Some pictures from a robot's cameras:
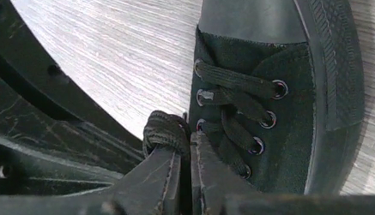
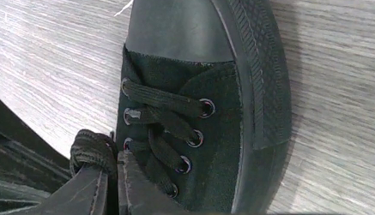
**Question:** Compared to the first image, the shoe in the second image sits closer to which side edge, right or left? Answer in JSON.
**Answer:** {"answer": "left"}

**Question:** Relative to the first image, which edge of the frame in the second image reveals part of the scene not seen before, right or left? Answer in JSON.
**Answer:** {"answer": "right"}

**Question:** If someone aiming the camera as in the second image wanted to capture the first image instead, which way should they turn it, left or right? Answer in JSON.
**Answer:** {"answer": "left"}

